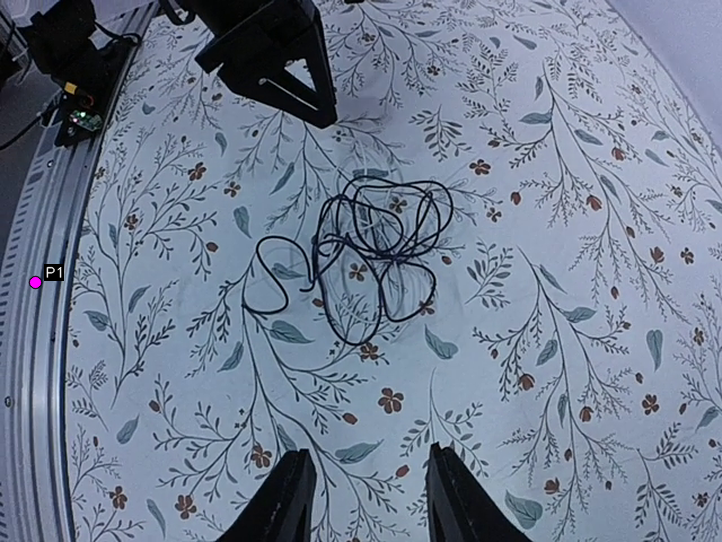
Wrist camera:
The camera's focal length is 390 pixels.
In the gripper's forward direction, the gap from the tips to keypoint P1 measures 19.8 centimeters.
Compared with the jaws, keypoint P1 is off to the left.
